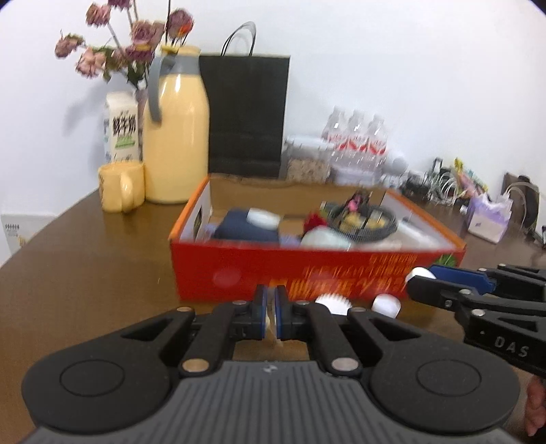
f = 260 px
**Question:** Quick check: how far is the spot at pixel (429, 189) from the spot at pixel (371, 275) (centimeters)?
**Answer:** 65.6 centimeters

**Question:** Measure the spot at pixel (292, 98) to the spot at pixel (256, 53), straight line. Give it in centimeters.
**Answer:** 16.6 centimeters

**Question:** How far off is the spot at pixel (256, 53) from whoever took this picture (centimeters)?
**Answer:** 57.8 centimeters

**Question:** From the camera's point of view, which is nearer: the spot at pixel (429, 189) or the spot at pixel (310, 154)?
**Answer:** The spot at pixel (310, 154)

**Question:** The spot at pixel (368, 47) closer than the spot at pixel (371, 275)?
**Answer:** No

**Question:** How far off is the spot at pixel (292, 98) from whoever took this picture (centimeters)?
**Answer:** 64.3 centimeters

